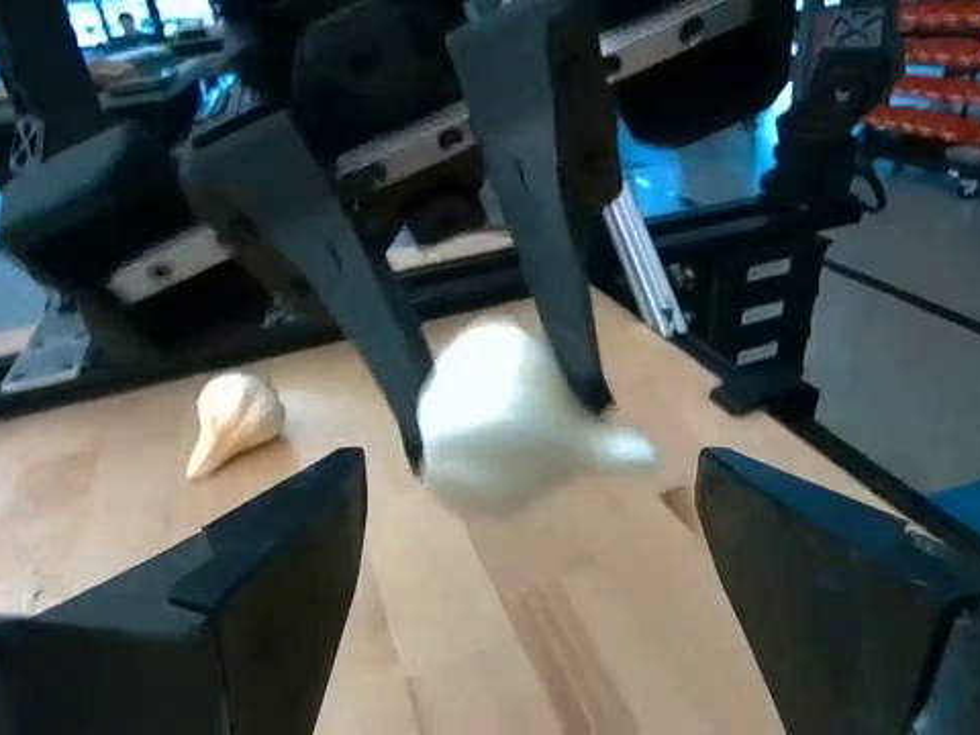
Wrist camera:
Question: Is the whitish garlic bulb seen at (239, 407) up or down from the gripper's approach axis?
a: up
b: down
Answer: b

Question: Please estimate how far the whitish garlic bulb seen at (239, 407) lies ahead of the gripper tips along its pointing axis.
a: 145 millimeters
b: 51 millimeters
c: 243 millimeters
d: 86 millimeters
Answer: c

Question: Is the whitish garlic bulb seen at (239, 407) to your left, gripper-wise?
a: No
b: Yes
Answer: b

